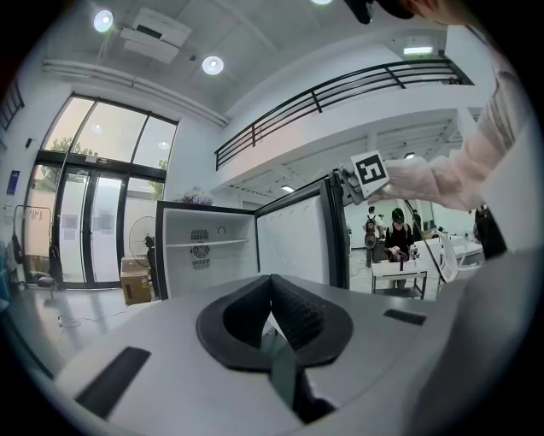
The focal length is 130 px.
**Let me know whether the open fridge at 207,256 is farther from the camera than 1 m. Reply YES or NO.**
NO

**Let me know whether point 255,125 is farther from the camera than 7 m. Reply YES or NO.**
NO

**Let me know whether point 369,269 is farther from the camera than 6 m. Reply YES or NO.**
NO

